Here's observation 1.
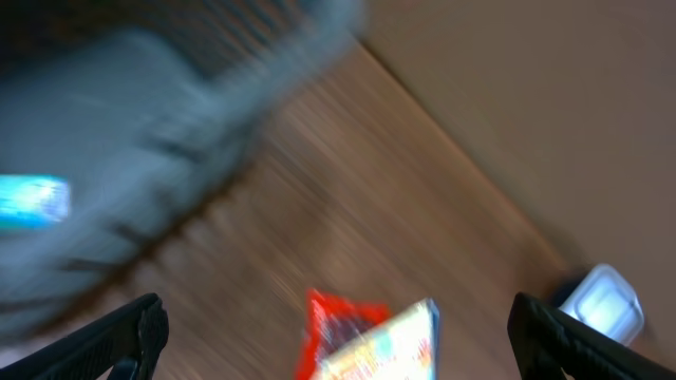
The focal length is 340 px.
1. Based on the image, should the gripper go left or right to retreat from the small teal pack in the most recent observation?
Right.
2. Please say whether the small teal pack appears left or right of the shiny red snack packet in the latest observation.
Left.
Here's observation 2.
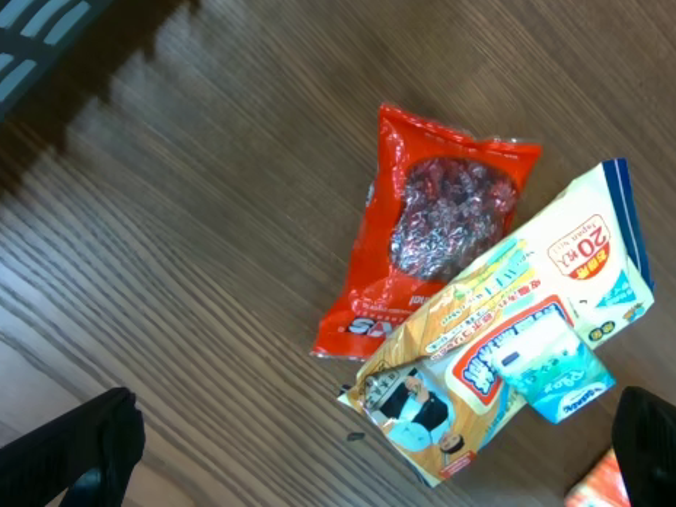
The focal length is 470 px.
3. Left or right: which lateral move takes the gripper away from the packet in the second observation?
Left.
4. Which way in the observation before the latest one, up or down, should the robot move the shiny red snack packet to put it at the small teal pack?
Up.
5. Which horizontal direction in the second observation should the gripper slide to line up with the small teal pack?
Right.
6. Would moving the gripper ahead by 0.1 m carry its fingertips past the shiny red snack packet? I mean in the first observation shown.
No.
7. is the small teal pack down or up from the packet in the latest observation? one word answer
Down.
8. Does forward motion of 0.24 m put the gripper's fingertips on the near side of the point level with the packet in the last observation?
No.
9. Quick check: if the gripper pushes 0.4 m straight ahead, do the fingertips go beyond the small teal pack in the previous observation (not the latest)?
Yes.
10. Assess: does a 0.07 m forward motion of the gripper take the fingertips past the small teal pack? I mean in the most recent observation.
No.
